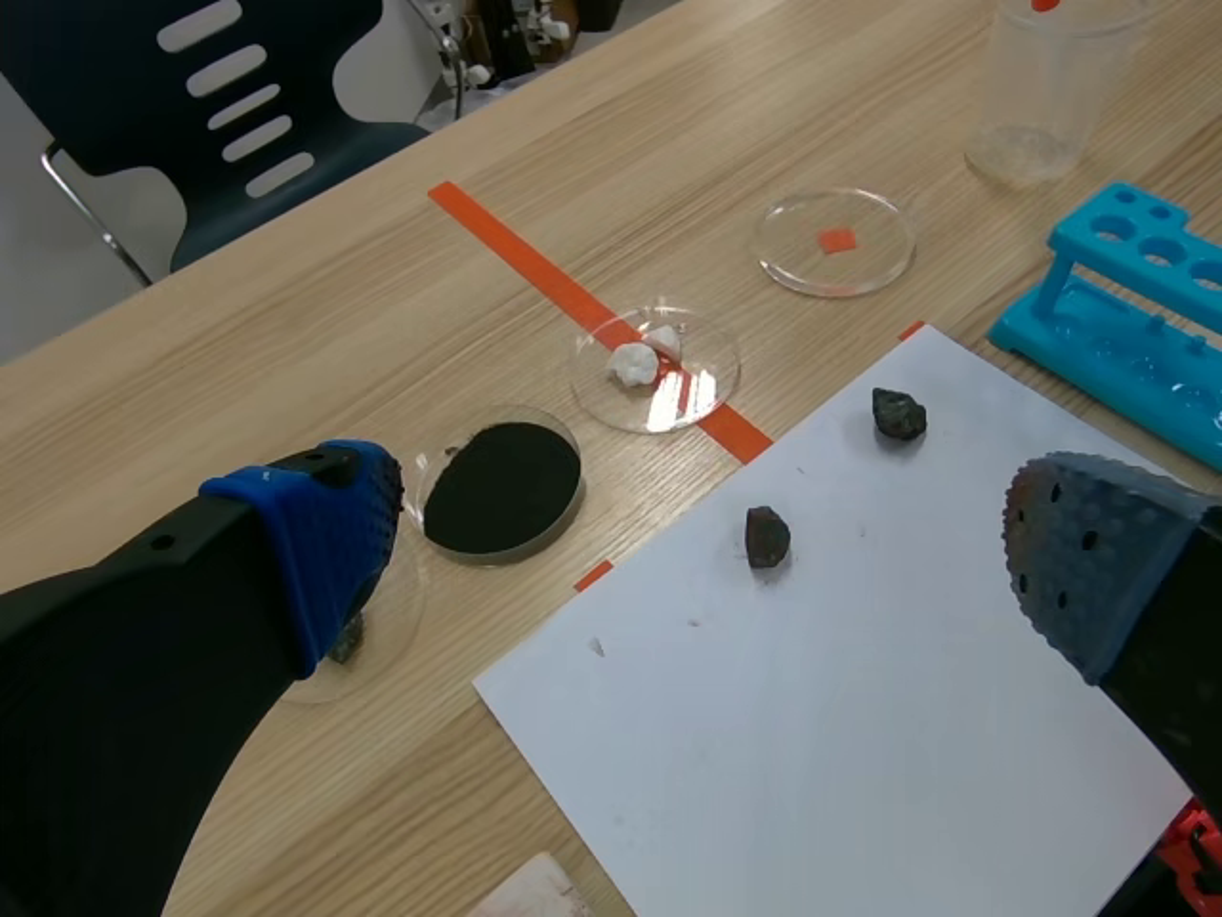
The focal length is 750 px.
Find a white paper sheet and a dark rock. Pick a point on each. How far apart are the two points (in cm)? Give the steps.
White paper sheet: pixel (820, 765), depth: about 28.5 cm
Dark rock: pixel (768, 537), depth: about 32.4 cm
Difference in the image plane: about 8.4 cm
Depth difference = 32.4 - 28.5 = 3.9 cm
Distance = sqrt(difference in the image plane^2 + depth difference^2) = sqrt(8.4^2 + 3.9^2) = 9.3 cm
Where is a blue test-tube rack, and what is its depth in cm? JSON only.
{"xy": [1127, 312], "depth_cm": 37.3}
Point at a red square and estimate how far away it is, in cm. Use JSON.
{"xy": [837, 241], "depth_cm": 44.6}
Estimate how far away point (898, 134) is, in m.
0.500
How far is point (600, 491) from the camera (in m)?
0.368
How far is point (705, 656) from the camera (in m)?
0.314
